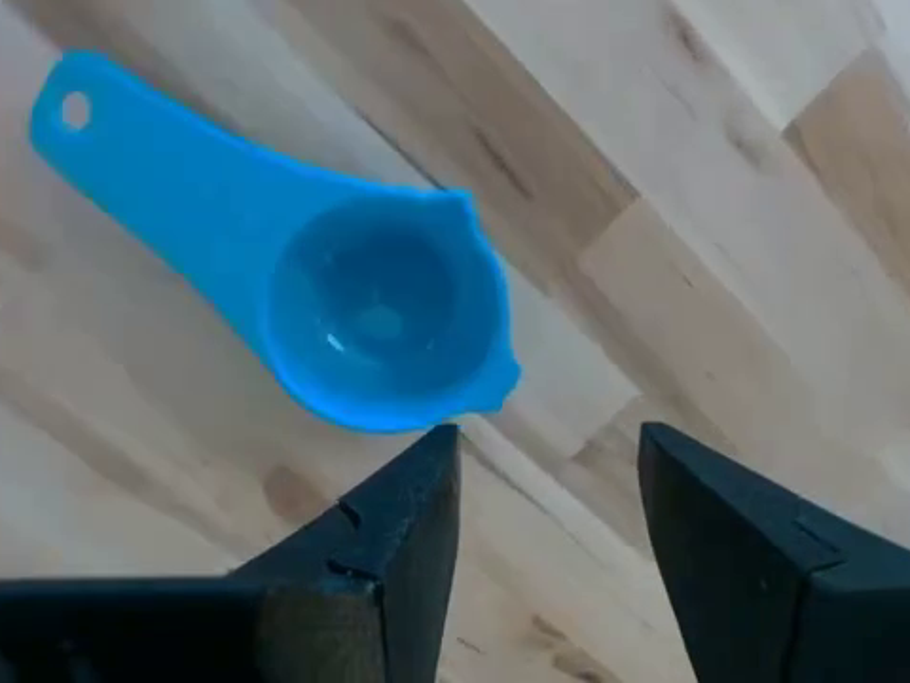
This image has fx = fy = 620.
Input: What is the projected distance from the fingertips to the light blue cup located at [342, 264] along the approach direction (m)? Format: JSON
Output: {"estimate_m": 0.070}
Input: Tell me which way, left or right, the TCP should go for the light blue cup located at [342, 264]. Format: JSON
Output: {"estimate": "left"}
